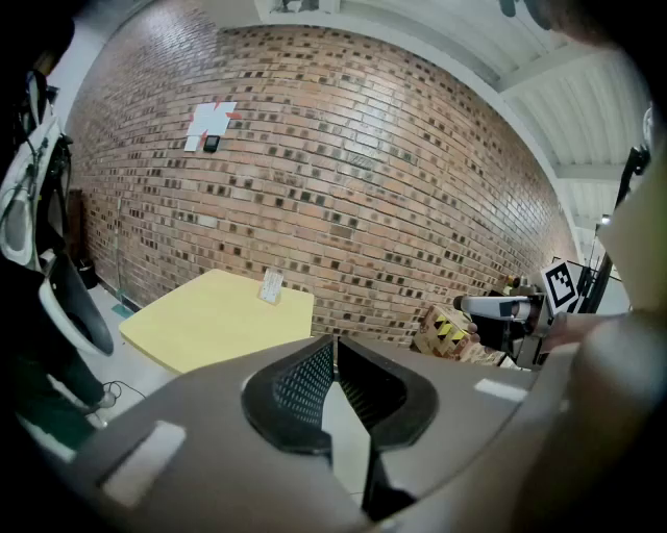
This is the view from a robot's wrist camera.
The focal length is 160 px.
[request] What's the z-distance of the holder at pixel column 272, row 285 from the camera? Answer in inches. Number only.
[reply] 27
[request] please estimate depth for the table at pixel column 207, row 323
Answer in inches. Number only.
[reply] 17
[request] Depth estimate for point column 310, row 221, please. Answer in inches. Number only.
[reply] 30
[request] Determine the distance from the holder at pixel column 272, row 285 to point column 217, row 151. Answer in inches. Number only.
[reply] 31
